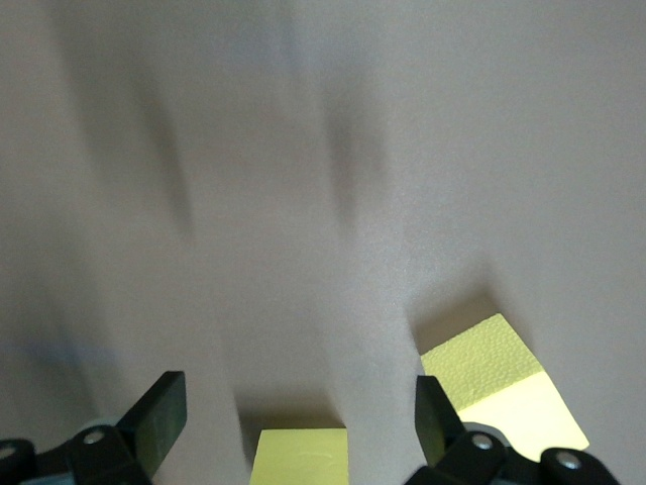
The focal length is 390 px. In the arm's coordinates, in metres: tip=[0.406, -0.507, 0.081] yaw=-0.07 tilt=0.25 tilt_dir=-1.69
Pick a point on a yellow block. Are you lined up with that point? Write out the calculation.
Yellow block: at (293, 457)
Where the gripper would land: (311, 297)
Error right in the image ≈ -0.014 m
Error up in the image ≈ -0.109 m
Image right, in the arm's axes = (cos(yaw), sin(yaw)) = (cos(-0.07), sin(-0.07)) = (0.998, -0.070)
Image up, in the arm's axes = (-sin(yaw), cos(yaw)) = (0.070, 0.998)
Move = error right × image right + error up × image up = -0.014 × (0.998, -0.070) + (-0.109) × (0.070, 0.998) = (-0.022, -0.108) m
Goal = tip + move = (0.406, -0.507) + (-0.022, -0.108) = (0.384, -0.615) m
Length of the move = √((-0.022)² + (-0.108)²) = 0.110 m
Lined up (within 0.02 m)? 0.110 ≥ 0.02, so no
